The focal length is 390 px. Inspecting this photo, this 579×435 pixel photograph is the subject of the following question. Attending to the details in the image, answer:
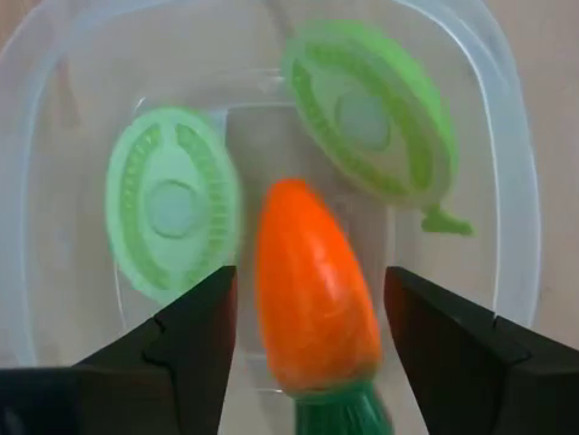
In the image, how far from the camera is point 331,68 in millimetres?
129

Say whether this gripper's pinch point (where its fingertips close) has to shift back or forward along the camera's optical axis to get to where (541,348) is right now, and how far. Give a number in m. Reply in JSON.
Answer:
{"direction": "back", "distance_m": 0.046}

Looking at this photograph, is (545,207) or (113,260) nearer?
(545,207)

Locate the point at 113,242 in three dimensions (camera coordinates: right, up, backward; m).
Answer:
(-0.067, -0.009, -0.149)

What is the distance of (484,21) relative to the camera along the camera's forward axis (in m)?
0.154

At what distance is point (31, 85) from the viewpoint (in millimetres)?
186

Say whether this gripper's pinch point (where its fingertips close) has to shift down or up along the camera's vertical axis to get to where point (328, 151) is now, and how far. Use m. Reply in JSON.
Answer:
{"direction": "up", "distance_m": 0.041}

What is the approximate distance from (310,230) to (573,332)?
117 mm

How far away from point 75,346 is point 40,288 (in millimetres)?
33

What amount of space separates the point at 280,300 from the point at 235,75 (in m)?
0.101

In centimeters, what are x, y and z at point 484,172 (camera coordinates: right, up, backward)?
(7.6, 1.8, -15.4)

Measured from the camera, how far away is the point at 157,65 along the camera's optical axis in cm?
17.1

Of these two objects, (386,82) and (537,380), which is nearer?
(537,380)

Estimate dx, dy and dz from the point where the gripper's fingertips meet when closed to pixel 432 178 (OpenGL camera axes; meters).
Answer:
(0.036, 0.031, -0.016)

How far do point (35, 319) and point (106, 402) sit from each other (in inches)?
7.33

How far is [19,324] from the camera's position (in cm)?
19.2

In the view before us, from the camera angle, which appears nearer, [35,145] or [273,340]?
[273,340]

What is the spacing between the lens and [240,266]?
16.6 cm

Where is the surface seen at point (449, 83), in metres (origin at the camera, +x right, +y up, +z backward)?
(0.063, 0.053, -0.156)

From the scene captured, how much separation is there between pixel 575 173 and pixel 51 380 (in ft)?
0.577

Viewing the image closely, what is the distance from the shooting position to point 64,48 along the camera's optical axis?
18.3 cm

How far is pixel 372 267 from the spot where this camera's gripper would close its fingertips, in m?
0.056

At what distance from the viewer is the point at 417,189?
0.420ft

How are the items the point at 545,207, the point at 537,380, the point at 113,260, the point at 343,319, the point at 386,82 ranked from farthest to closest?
the point at 113,260 → the point at 545,207 → the point at 386,82 → the point at 343,319 → the point at 537,380

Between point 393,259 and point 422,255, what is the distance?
0.011 m

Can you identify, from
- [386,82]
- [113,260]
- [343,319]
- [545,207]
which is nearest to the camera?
[343,319]

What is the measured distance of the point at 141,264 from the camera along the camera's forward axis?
0.147 m
